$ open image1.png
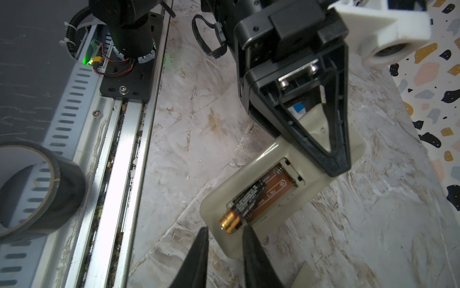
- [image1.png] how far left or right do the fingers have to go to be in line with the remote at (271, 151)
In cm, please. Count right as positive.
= +3.6
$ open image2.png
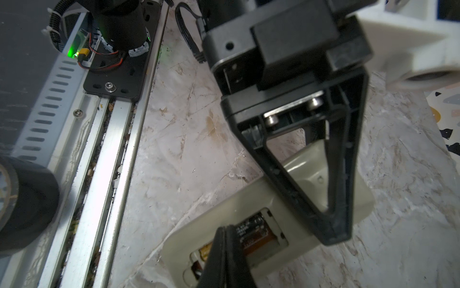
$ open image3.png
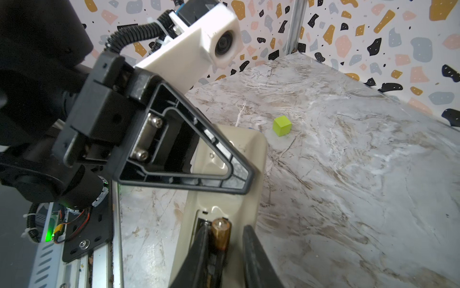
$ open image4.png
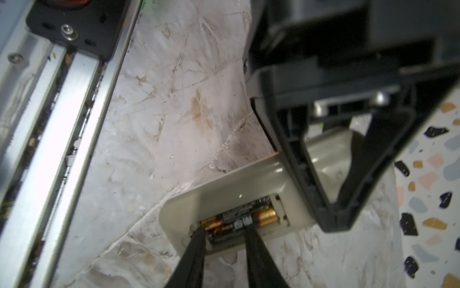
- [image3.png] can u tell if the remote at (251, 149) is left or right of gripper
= right
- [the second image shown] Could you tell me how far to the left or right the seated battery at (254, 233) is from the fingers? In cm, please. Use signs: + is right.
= +1.8
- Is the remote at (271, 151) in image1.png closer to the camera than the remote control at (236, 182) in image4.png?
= no
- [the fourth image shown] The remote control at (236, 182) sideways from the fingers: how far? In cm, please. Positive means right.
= +0.7
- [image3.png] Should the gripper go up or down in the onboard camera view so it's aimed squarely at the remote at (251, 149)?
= up
